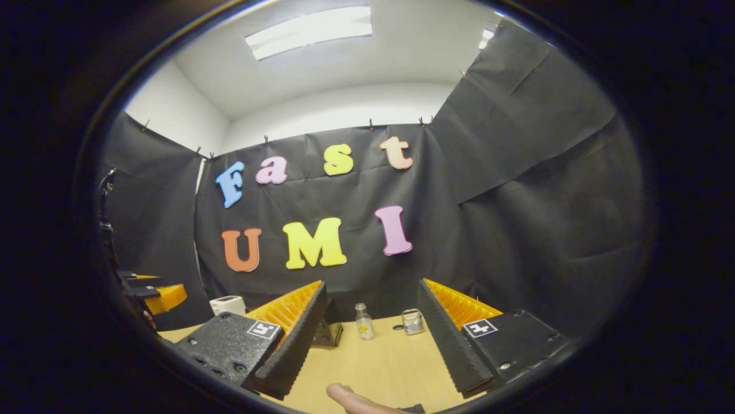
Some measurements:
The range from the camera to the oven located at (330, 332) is 20.3 in.
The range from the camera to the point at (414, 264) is 37.9 in.
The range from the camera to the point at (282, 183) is 42.7 in.
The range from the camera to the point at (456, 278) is 36.1 in.
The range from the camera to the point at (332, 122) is 57.2 in.
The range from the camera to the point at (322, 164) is 44.7 in.
